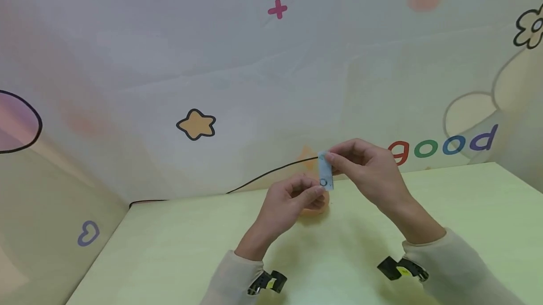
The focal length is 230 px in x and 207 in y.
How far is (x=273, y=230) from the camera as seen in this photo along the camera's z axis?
1.076ft

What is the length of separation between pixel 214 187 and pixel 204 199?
0.05 m

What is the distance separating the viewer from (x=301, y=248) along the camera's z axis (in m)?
0.46

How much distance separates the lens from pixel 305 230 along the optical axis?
50.3cm

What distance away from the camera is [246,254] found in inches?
12.63

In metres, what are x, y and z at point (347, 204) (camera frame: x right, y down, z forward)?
(0.185, 0.141, 0.551)

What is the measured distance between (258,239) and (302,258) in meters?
0.17

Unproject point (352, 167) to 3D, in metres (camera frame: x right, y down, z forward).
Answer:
(0.114, 0.023, 0.322)

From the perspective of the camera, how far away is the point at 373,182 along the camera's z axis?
0.30 m

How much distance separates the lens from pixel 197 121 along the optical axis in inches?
20.20

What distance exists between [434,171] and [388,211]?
0.42m

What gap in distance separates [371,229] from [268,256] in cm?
22.0

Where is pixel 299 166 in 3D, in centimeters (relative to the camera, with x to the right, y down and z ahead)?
(7.4, 4.2, 59.8)

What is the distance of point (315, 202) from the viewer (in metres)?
0.38

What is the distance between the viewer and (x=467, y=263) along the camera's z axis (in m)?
0.25

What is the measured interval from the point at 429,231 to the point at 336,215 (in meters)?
0.26

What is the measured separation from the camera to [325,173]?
36.4 centimetres
